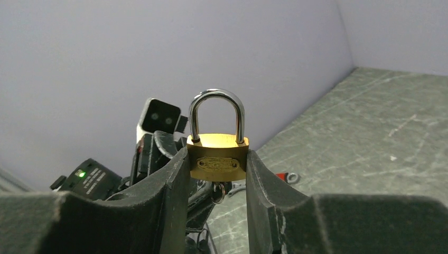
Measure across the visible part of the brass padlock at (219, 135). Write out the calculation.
Actual span: about 3.2 cm
Opposite edges: (189, 135), (243, 135)
Span in the image = 243 - 189 = 54 px
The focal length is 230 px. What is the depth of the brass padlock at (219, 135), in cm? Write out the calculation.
Distance = focal length * actual span / span in the image = 230 * 3.2 / 54 = 13.6 cm
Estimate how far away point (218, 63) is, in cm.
64.5
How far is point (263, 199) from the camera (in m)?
0.072
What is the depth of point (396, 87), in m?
0.618
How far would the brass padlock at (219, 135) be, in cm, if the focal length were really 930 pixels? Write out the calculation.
Distance = focal length * actual span / span in the image = 930 * 3.2 / 54 = 55.1 cm
